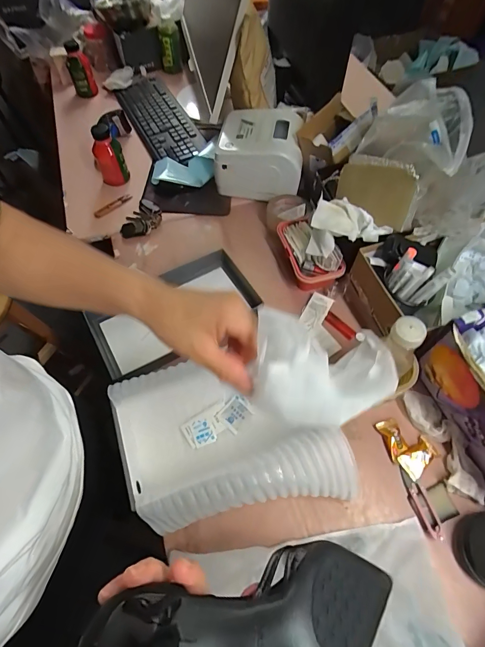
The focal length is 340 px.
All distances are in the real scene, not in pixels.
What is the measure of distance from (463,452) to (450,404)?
0.07 metres

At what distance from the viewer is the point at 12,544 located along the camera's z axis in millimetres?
286

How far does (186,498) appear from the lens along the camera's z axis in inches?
16.73

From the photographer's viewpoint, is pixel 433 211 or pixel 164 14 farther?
pixel 164 14

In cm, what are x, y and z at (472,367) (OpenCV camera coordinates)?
(31.5, 6.0, 46.4)

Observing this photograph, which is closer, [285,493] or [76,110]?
[285,493]

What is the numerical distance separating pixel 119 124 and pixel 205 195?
322 mm

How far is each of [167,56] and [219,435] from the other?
1.08m

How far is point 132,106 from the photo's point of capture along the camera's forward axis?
37.27 inches

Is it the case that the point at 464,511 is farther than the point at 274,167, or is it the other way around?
the point at 274,167

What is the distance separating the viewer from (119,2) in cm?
99.3

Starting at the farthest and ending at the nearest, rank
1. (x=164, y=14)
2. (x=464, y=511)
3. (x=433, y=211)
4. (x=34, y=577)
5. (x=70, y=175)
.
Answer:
1. (x=70, y=175)
2. (x=164, y=14)
3. (x=433, y=211)
4. (x=464, y=511)
5. (x=34, y=577)

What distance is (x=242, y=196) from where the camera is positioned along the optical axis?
811 mm

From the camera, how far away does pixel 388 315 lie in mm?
592

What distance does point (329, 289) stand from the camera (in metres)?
0.69

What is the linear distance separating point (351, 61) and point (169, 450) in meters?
1.32

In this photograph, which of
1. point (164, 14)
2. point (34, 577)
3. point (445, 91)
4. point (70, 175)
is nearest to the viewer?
point (34, 577)

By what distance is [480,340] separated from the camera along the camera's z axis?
19.00 inches

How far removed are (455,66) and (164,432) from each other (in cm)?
258.3

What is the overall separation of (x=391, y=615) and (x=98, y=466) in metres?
0.42

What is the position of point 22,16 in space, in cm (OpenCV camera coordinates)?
(-66.5, -92.9, 102.7)

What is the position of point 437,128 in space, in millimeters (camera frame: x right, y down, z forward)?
(316, -316, 550)

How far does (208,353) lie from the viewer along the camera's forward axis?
0.29 m
